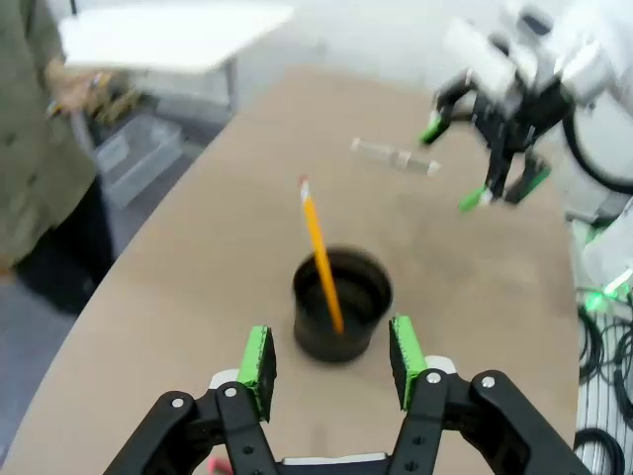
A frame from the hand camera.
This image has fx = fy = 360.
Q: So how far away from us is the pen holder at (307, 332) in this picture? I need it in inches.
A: Around 12.1 in
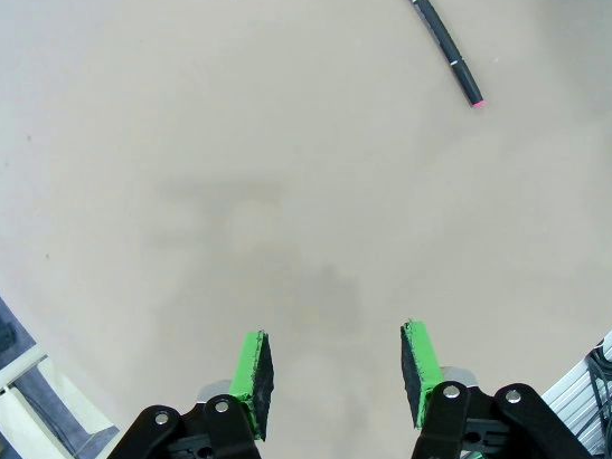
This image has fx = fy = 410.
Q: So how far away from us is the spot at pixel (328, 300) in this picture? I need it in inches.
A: Around 11.3 in
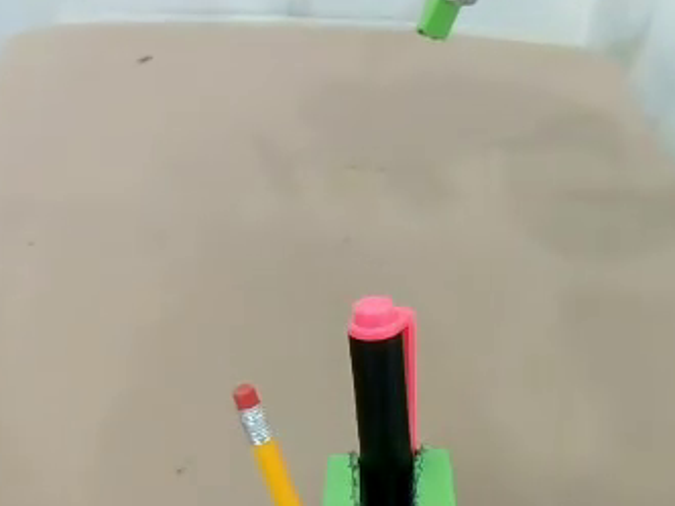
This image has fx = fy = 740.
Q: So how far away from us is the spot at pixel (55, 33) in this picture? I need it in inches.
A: Around 25.3 in
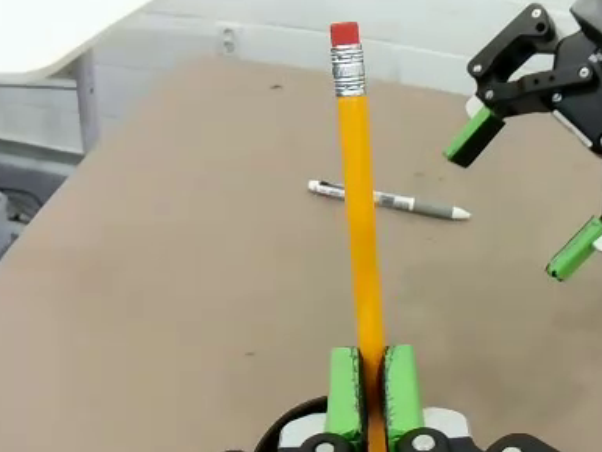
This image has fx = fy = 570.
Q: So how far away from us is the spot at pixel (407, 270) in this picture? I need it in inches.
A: Around 16.4 in
